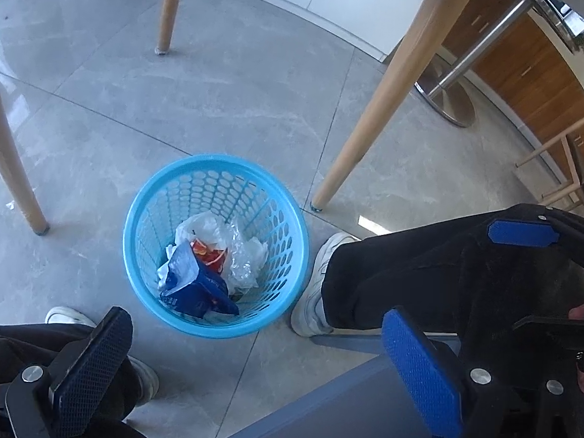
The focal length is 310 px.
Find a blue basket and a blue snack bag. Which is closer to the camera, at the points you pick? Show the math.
Blue basket: pixel (228, 186), depth ≈ 53.4 cm
Blue snack bag: pixel (191, 289), depth ≈ 44.3 cm
Compare the depths: 44.3 < 53.4
Closer to the camera: blue snack bag
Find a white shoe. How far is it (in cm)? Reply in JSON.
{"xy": [59, 314], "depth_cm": 50.8}
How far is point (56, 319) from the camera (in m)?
0.500
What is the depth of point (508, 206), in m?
1.131
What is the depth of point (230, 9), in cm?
100.8
